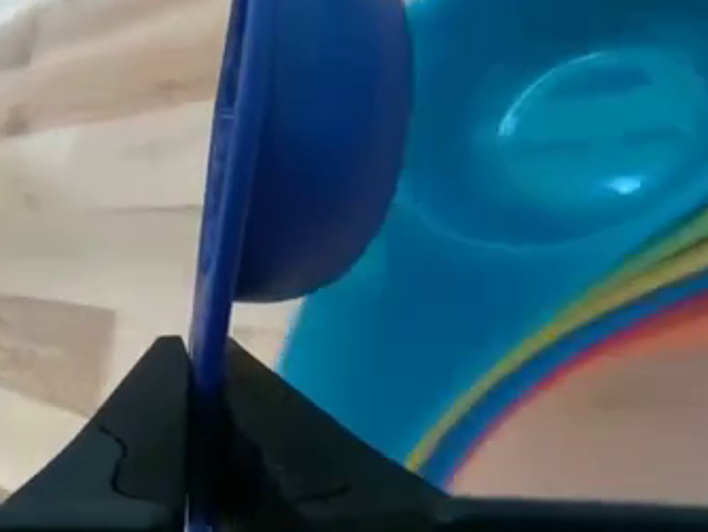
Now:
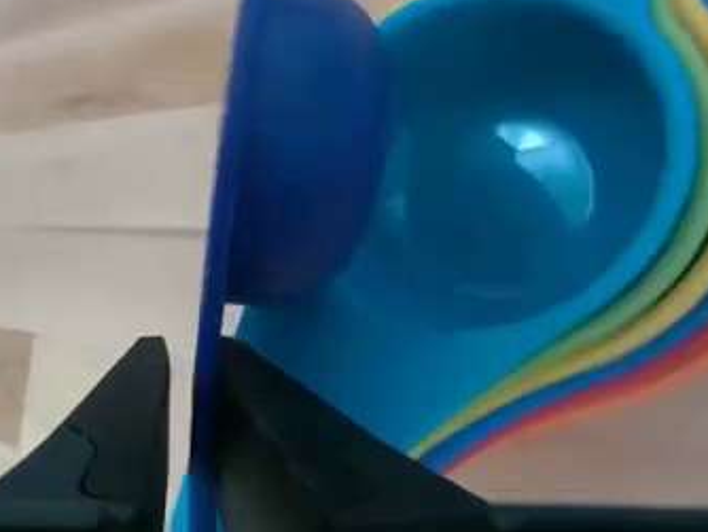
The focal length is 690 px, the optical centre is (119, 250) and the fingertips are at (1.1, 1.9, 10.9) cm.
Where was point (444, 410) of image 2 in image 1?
[497, 348]
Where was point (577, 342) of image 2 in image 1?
[662, 254]
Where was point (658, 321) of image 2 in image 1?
out of view
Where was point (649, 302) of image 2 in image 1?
out of view
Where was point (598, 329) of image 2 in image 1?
[687, 236]
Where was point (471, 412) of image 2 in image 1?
[530, 347]
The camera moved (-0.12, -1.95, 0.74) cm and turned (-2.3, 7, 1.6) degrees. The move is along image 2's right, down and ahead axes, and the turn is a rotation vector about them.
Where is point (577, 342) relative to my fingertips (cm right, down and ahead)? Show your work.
In image 1: (662, 254)
Lens distortion: small
Without the rotation = (662, 254) rotated by (2.3, -7, -1.6) degrees = (537, 214)
Disparity in y = 214 - 342 = -128 px
Pixels from centre = 214 - 250 = -36 px
Depth = (focal length · move down - pixels from centre · move ahead) / disparity = (690 · (-1.95) - (-36) · 0.74) / (-128) = (-1345.5 - (-26.64)) / (-128) = -1318.86 / (-128) = 10.3 cm
Right of the camera = (x - centre x) · depth / focal length = (577 - 119) · 10.3 / 690 = 6.8 cm
Down from the camera = (y - centre y) · depth / focal length = (342 - 250) · 10.3 / 690 = 1.4 cm
Offset = (right, down, depth) - fingertips = (6.8, 1.4, 10.3) - (1.1, 1.9, 10.9) = (5.7, -0.5, -0.6) cm
Is that point where the fingertips would close? no
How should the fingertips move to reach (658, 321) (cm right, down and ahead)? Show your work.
In image 1: out of view, so can't triangulate
Depth ≈ 9.8 cm
Right of the camera = (x - centre x) · depth / focal length = (658 - 119) · 9.8 / 690 = 7.7 cm
Down from the camera = (y - centre y) · depth / focal length = (321 - 250) · 9.8 / 690 = 1.0 cm
Offset = (right, down, depth) - fingertips = (7.7, 1.0, 9.8) - (1.1, 1.9, 10.9) = (6.6, -0.9, -1.1) cm
Is that point where the fingertips would close? no
